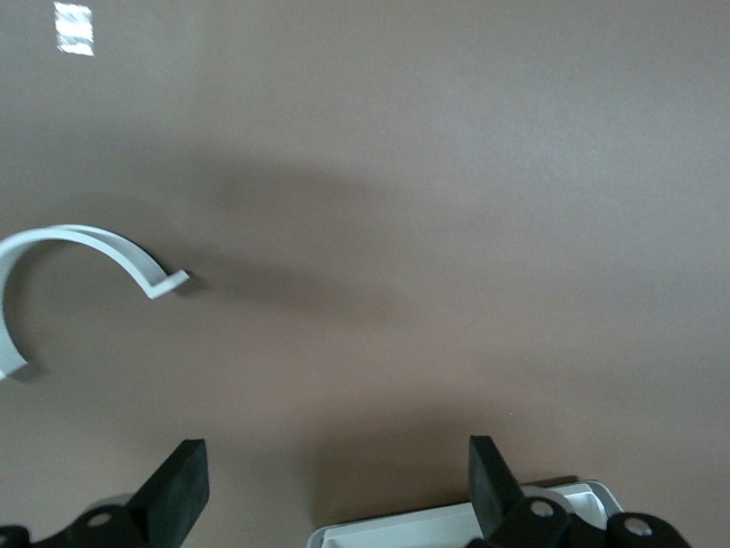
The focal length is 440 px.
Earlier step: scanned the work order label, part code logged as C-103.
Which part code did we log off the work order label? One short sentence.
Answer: The part code logged was C-103.
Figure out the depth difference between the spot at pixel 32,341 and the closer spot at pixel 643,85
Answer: The difference in camera distance, the spot at pixel 32,341 minus the spot at pixel 643,85, is 6.2 centimetres.
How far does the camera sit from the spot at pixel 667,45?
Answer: In camera coordinates, the spot at pixel 667,45 has a depth of 31.0 centimetres.
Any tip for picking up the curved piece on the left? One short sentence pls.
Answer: Grip it gently across its thin band so it doesn't flex or slip.
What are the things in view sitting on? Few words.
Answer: A plain, smooth grey-brown surface.
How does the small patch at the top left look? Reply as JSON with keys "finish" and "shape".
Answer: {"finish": "shiny, silvery", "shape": "roughly rectangular"}
